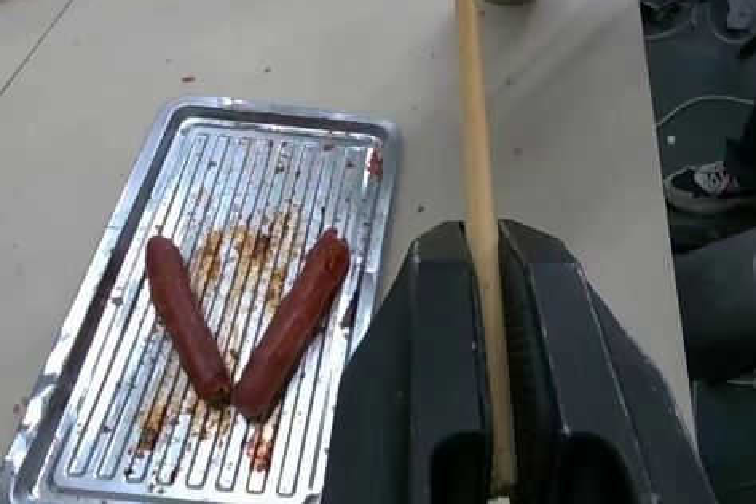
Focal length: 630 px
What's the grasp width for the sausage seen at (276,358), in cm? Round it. Maybe 2 cm.
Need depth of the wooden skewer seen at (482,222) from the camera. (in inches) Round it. The camera is 4 in from the wooden skewer seen at (482,222).
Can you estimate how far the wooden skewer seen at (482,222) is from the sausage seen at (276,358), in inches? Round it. Just about 8 in.
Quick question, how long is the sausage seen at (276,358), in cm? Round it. I'd guess 9 cm.
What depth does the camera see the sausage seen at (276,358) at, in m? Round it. Maybe 0.26 m.
